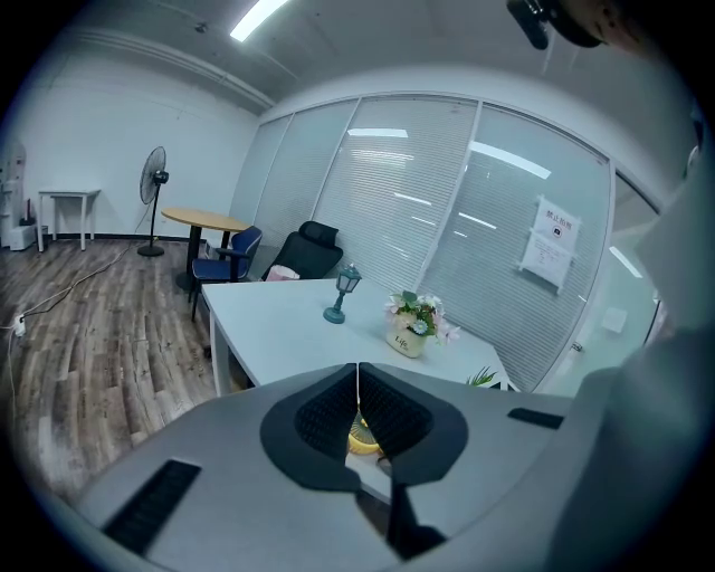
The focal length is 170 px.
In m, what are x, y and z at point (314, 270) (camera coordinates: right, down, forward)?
(-0.297, -0.087, 1.204)

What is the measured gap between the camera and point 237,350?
0.900 ft

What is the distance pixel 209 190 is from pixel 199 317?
2362 millimetres

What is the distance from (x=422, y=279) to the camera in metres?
1.056

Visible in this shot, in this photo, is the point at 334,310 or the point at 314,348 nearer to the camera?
the point at 314,348

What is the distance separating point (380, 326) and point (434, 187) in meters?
0.978

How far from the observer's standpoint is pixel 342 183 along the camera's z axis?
51.98 inches

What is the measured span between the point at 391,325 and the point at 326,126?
202.8 cm

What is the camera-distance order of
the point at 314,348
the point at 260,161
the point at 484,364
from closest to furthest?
the point at 314,348 → the point at 484,364 → the point at 260,161

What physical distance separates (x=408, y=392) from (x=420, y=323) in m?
0.399

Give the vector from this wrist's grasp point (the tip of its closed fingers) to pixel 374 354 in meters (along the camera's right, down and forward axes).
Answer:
(0.045, 0.143, 0.328)

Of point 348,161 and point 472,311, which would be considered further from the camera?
point 348,161

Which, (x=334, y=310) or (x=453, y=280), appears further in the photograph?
(x=453, y=280)

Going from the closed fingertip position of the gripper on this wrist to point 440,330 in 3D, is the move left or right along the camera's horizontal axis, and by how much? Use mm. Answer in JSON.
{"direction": "right", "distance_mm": 228}

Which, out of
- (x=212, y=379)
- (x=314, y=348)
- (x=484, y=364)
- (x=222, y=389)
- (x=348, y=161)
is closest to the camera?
(x=314, y=348)

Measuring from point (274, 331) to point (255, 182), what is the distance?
8.569ft

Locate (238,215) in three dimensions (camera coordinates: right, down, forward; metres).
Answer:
(-1.874, -1.091, 2.292)

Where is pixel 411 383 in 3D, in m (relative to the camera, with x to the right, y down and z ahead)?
(0.026, 0.048, 0.071)

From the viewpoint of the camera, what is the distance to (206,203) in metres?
2.150

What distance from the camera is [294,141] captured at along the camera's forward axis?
1.629 m

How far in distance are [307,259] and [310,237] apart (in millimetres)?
206

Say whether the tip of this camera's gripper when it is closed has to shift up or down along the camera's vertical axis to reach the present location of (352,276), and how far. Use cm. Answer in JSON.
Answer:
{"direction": "up", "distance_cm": 7.2}

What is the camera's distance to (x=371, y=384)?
0.085 metres

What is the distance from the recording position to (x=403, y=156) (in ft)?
3.459

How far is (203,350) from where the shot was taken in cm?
84.8

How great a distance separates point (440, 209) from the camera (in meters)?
0.968

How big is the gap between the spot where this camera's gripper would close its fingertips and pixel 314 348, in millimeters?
306
